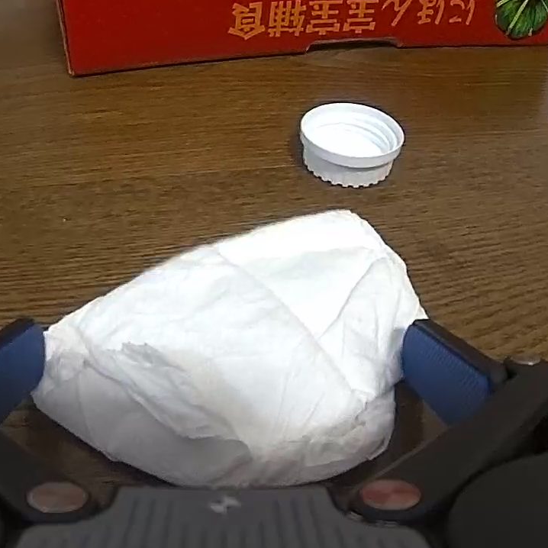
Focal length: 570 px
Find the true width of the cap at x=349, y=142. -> 3.9 centimeters
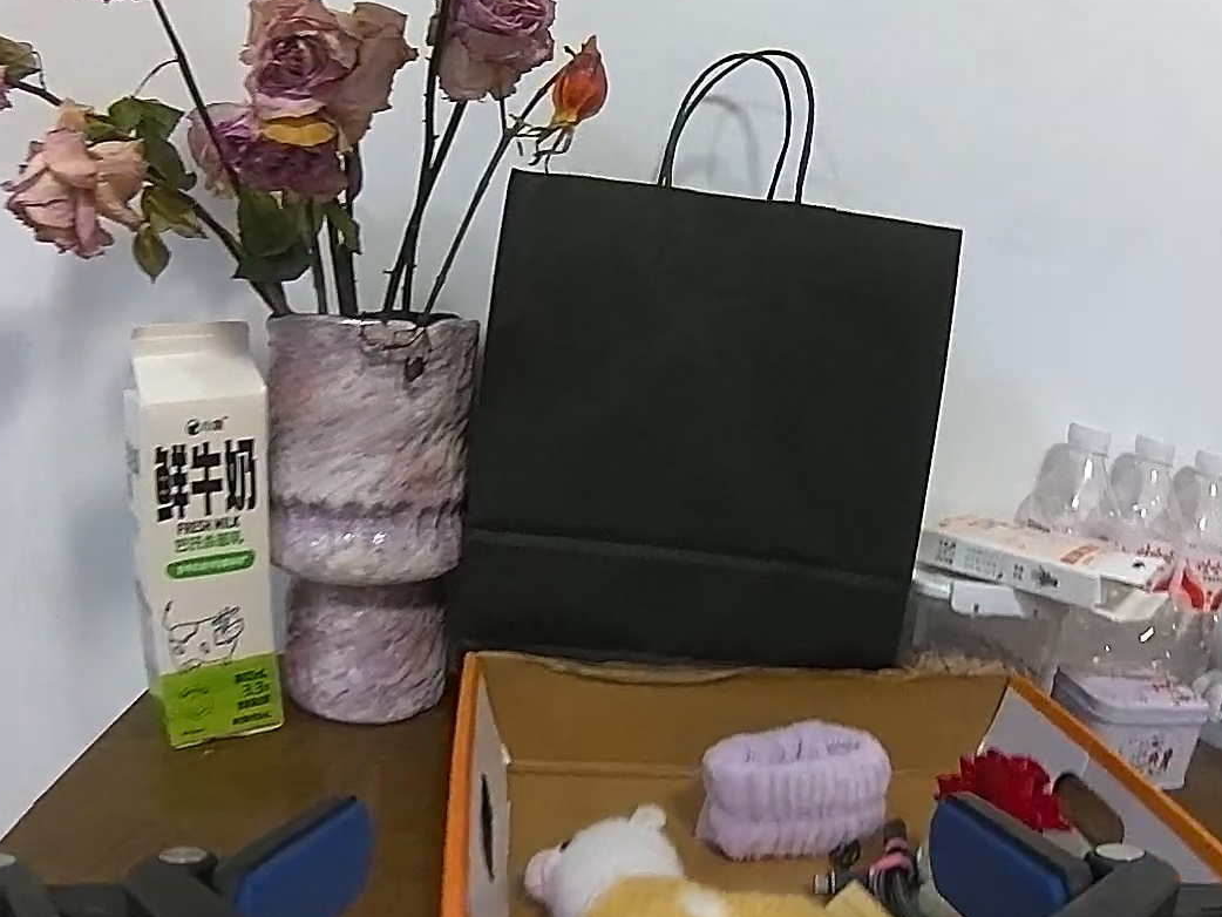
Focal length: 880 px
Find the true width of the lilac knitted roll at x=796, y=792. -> 6.5 centimeters
